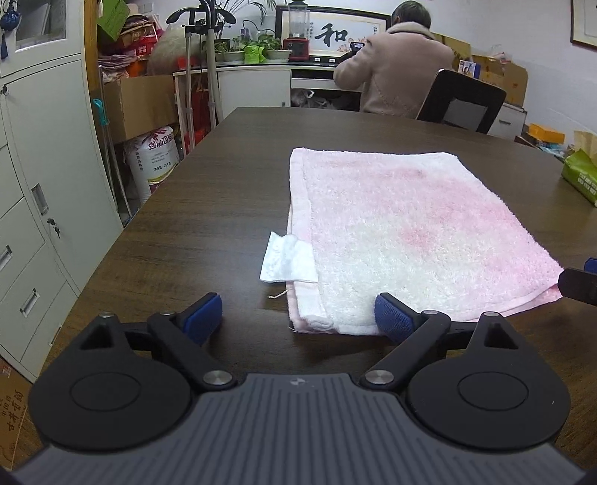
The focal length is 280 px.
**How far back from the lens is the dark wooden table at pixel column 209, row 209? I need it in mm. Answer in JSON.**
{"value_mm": 242}

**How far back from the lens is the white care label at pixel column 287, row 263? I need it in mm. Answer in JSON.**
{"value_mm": 174}

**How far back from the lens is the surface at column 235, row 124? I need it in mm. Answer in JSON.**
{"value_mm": 469}

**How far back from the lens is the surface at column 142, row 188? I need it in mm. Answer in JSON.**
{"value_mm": 1382}

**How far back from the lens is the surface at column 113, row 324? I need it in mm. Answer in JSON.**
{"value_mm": 77}

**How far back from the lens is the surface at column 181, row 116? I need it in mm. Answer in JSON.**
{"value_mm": 1455}

